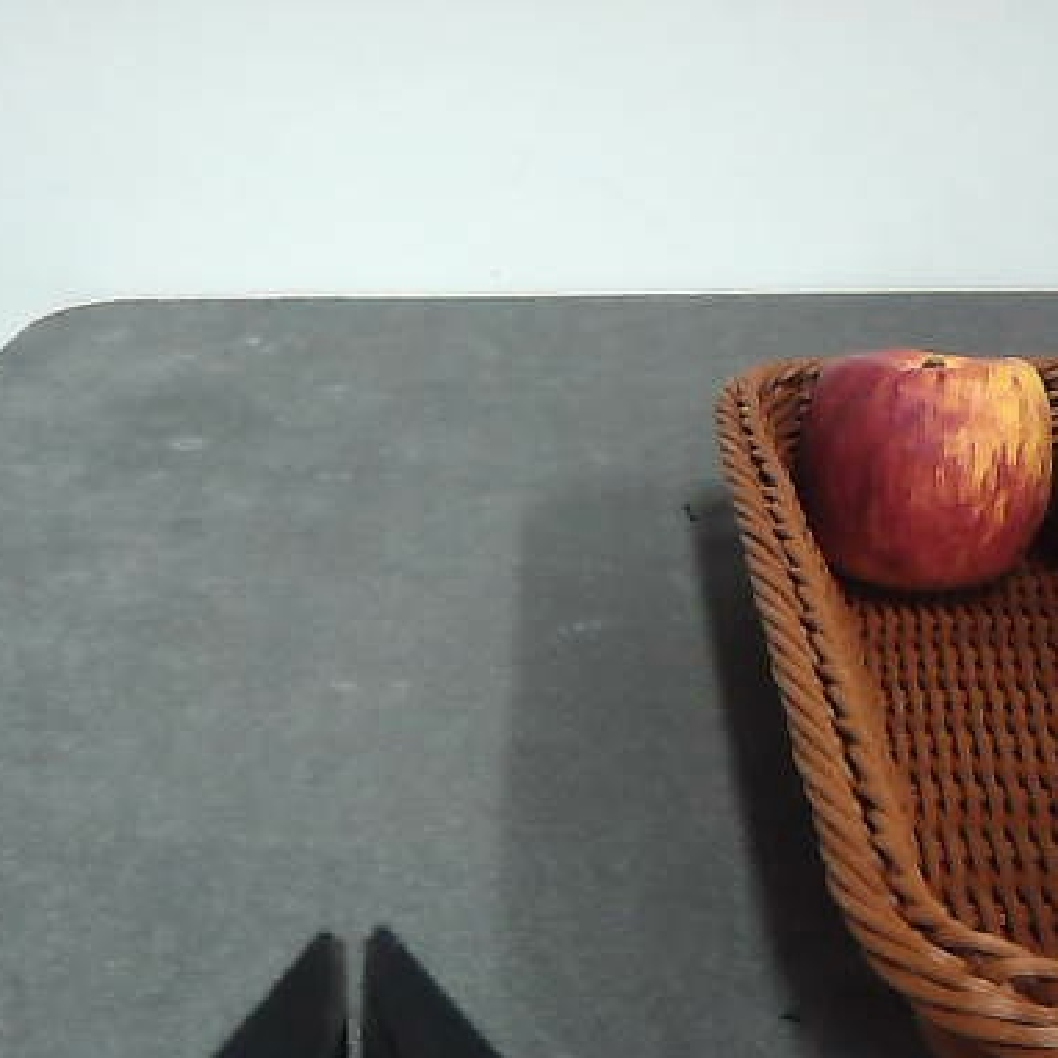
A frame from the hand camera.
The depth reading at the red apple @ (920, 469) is 35.1 cm.
